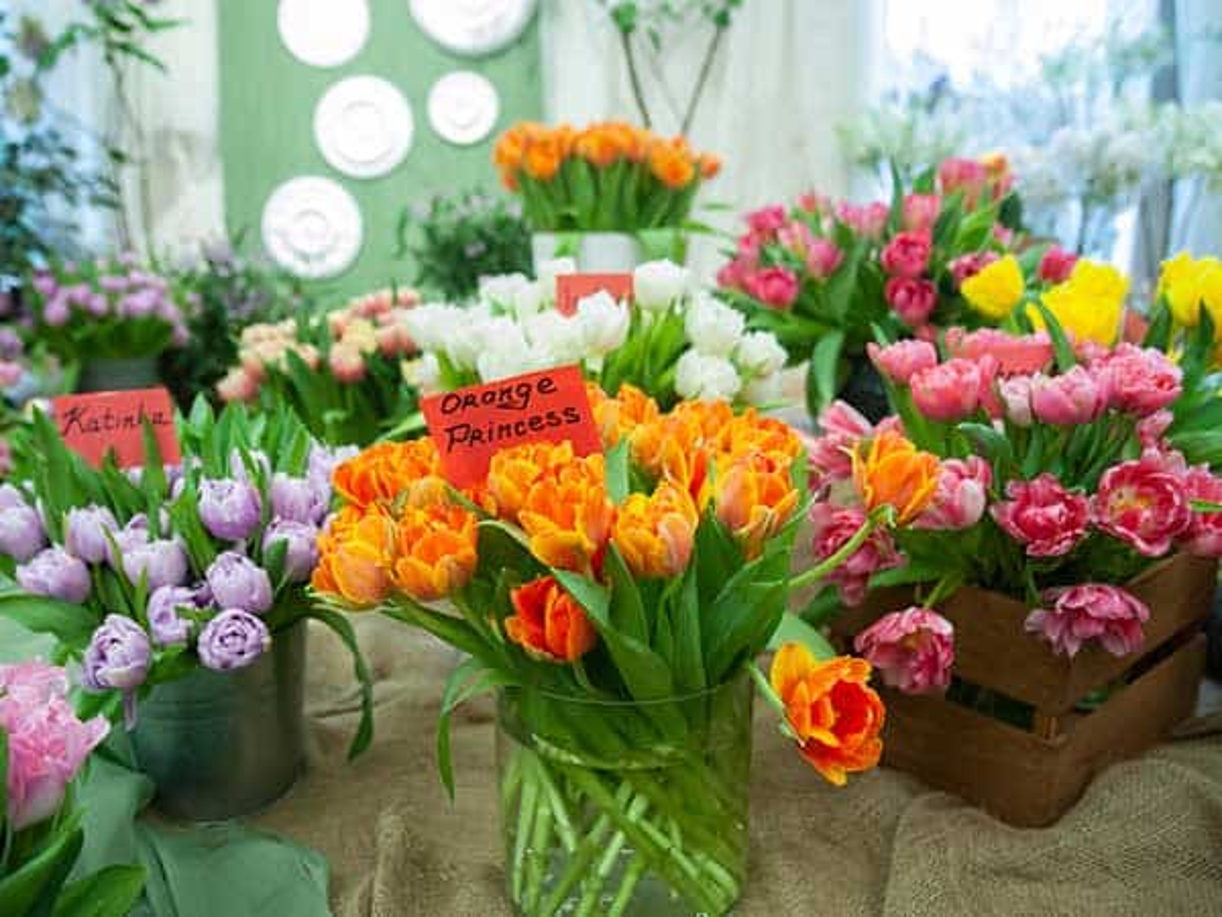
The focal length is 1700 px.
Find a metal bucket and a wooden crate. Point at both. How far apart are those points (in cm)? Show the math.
Metal bucket: at (227, 734), depth: about 159.3 cm
Wooden crate: at (1049, 689), depth: about 150.6 cm
Gap in the image plane: about 74.9 cm
Depth gap = 159.3 - 150.6 = 8.7 cm
Distance = sqrt(gap in the image plane^2 + depth gap^2) = sqrt(74.9^2 + 8.7^2) = 75.4 cm
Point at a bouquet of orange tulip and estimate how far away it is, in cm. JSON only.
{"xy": [601, 176], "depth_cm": 245.7}
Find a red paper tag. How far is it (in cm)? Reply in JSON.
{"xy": [510, 420], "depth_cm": 137.1}
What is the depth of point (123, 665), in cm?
143.1
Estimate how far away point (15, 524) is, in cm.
151.7
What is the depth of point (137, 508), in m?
1.600
